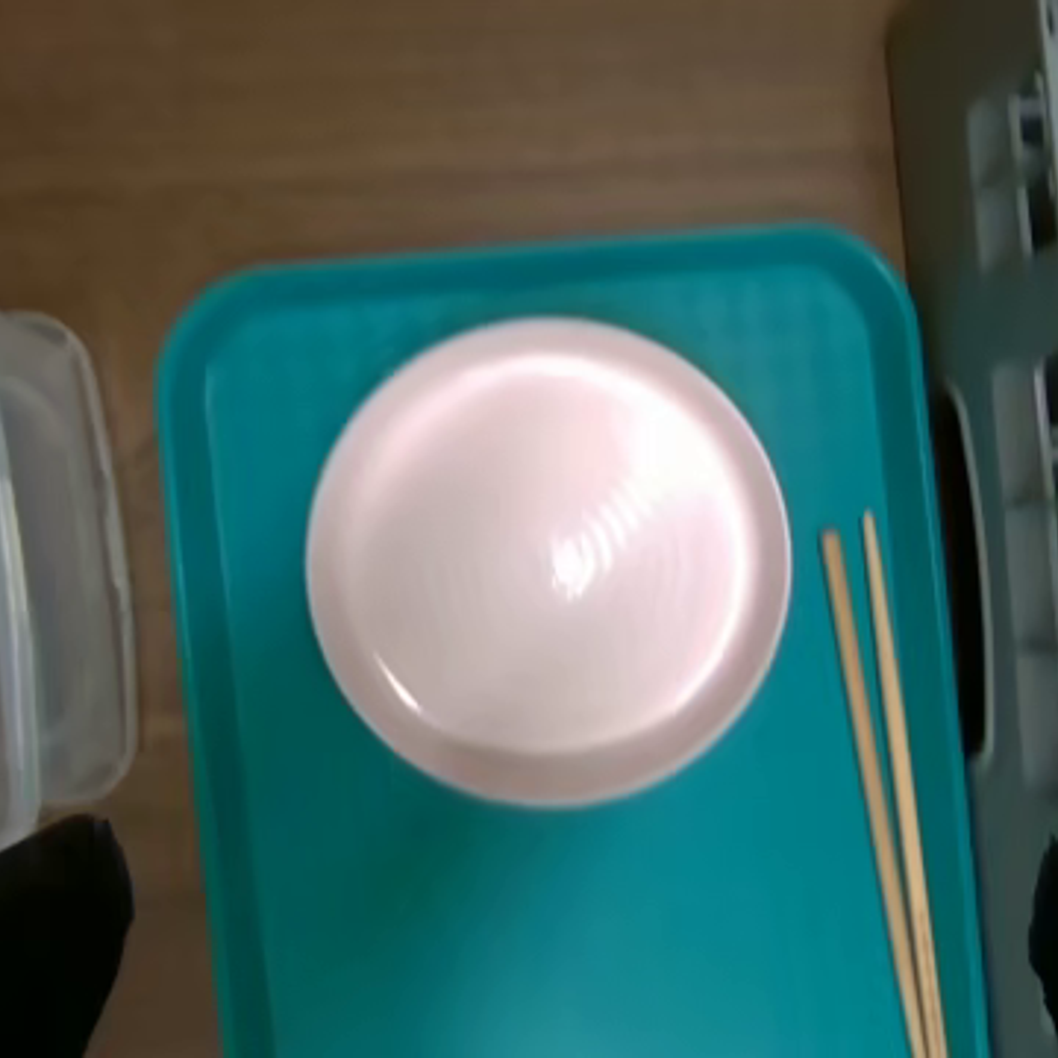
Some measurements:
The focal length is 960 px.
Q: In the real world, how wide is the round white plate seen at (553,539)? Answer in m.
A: 0.187 m.
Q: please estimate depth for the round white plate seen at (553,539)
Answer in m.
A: 0.385 m.
